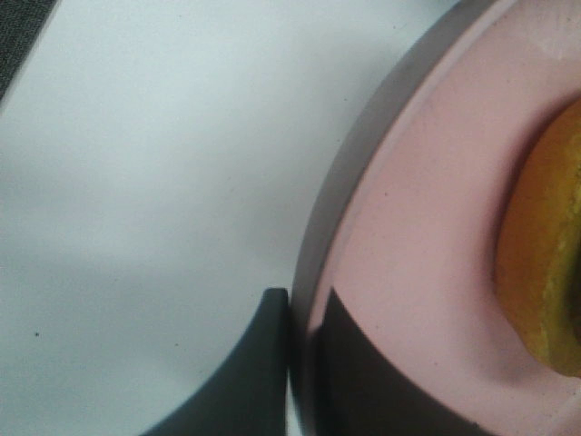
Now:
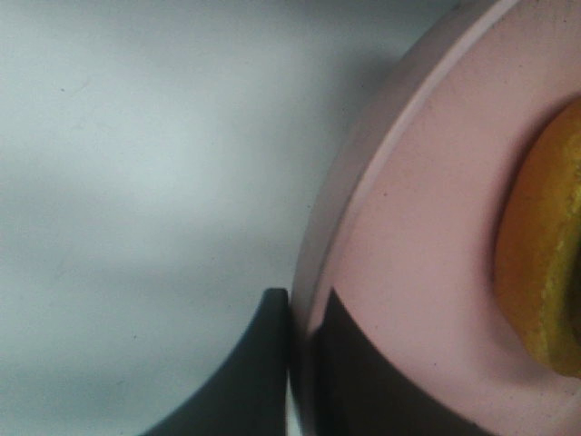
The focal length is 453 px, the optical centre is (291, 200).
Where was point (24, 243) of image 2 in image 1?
hidden
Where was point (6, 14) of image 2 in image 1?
out of view
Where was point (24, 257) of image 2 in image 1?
hidden
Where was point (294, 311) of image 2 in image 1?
on the gripper
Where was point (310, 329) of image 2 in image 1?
on the gripper
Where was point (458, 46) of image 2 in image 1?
moved
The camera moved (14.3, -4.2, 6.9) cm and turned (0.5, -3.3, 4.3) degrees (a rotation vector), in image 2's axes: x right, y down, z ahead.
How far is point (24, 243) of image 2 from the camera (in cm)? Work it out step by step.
In image 1: hidden, so can't triangulate
Depth by eye ≈ 16.1 cm
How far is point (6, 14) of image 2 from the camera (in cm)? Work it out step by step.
In image 1: out of view, so can't triangulate
Depth by eye ≈ 14.3 cm
